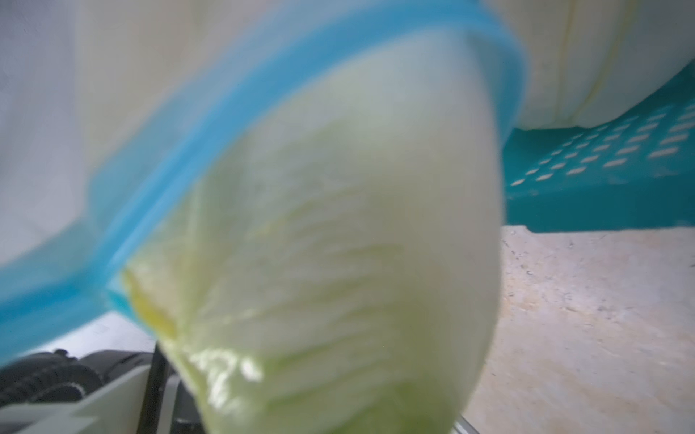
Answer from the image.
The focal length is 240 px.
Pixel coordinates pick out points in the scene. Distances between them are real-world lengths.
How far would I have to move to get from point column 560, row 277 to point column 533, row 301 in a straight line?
31 mm
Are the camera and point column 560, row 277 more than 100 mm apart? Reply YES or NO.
YES
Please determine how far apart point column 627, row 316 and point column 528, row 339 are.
74 mm
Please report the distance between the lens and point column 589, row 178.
91 mm
